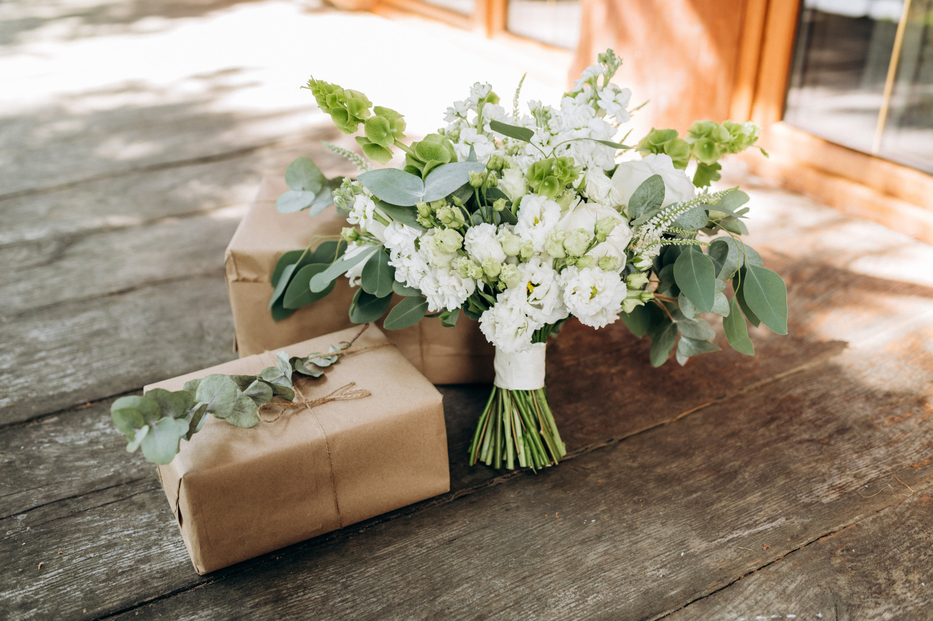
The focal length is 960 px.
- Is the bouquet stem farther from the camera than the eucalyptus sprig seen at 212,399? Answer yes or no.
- yes
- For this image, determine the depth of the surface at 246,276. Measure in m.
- roughly 0.966 m
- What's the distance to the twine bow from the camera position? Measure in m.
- roughly 0.802 m
